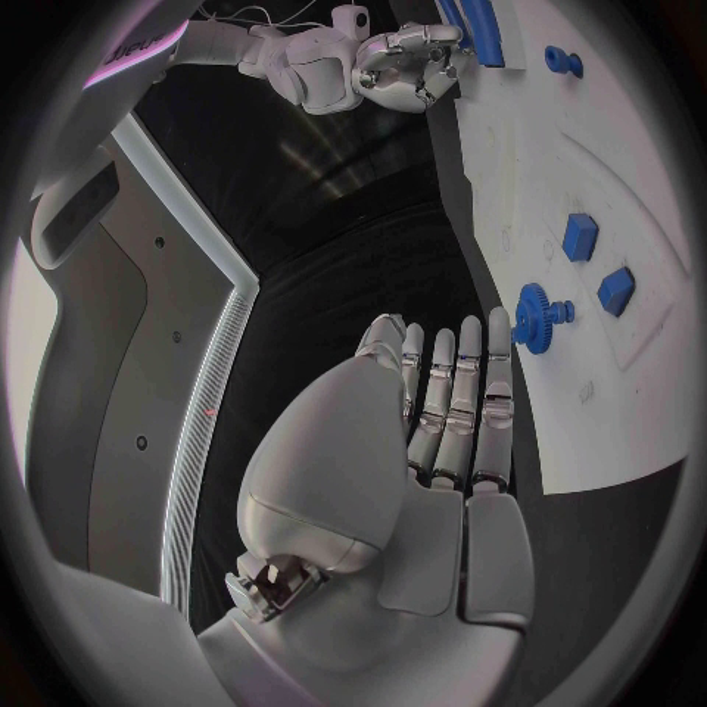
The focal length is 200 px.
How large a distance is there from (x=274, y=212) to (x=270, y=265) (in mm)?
424

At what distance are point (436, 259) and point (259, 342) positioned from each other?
110.6 centimetres

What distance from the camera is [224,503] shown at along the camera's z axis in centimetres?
91.8

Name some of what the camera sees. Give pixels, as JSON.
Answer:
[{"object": "gear", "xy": [542, 315]}]

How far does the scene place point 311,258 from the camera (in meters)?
1.243

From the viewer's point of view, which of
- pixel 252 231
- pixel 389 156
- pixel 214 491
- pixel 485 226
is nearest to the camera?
pixel 485 226

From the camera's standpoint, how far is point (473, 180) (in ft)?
0.755

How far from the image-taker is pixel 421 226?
0.876 metres

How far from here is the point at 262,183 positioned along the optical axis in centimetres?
95.5

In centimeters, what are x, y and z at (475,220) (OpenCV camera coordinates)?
(20.8, -19.2, 28.4)

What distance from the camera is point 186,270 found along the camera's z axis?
994mm

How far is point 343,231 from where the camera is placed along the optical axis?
117.6cm

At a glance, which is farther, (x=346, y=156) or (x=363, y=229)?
(x=363, y=229)

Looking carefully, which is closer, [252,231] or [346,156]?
[346,156]

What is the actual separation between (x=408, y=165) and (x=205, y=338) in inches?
60.78

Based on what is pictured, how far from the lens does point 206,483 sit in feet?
3.426

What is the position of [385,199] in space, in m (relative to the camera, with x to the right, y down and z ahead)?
(0.162, -0.718, 1.003)

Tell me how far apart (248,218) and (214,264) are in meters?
0.370
